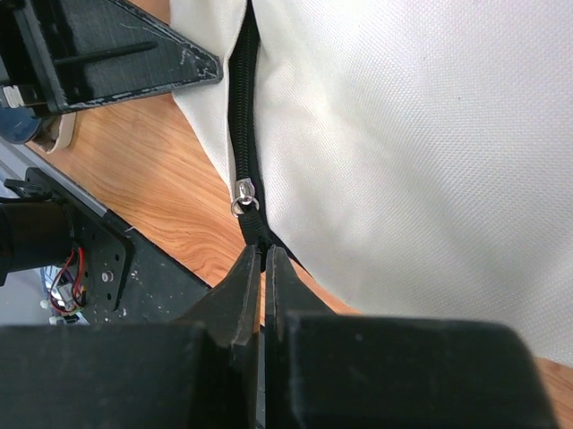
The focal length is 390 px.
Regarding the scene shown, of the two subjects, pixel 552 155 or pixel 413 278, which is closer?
pixel 552 155

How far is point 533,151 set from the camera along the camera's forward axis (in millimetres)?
147

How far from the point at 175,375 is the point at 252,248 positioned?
0.112 meters

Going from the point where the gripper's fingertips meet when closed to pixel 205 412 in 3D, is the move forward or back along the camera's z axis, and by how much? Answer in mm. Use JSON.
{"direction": "back", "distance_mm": 110}

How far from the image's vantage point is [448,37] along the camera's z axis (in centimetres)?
15.5

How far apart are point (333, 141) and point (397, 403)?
16.6 centimetres

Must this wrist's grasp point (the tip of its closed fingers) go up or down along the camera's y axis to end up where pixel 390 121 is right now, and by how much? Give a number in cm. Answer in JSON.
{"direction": "up", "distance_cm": 5.8}

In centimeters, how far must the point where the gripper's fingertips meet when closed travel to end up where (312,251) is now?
5.8

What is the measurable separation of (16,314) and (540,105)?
56.8 cm

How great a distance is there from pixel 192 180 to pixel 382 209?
15.4 centimetres

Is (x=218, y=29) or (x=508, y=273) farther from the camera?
(x=218, y=29)

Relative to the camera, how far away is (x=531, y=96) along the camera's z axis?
14.5 centimetres

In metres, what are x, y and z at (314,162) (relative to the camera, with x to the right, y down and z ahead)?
(0.014, -0.026, 0.193)

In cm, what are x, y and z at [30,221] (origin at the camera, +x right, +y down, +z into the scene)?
(-22.4, 0.6, 32.1)

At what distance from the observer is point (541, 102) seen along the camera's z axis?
0.474 ft

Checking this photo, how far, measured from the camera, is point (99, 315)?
35.0 centimetres

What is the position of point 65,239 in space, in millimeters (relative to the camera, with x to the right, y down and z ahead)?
(-207, 24, 345)

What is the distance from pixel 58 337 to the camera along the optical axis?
0.107ft

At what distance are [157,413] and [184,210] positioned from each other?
0.267 metres

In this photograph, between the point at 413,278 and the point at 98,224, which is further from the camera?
the point at 98,224

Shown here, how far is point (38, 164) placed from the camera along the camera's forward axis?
410 millimetres

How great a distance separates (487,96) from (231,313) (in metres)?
0.131

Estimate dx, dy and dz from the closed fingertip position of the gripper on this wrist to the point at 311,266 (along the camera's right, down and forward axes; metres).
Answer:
(0.028, 0.010, 0.052)

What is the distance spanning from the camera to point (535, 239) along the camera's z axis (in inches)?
5.94

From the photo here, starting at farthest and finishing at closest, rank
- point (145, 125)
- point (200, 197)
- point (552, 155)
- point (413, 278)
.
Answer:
1. point (145, 125)
2. point (200, 197)
3. point (413, 278)
4. point (552, 155)

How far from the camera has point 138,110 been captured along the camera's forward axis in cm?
30.9

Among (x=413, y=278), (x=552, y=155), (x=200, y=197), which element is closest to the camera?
(x=552, y=155)
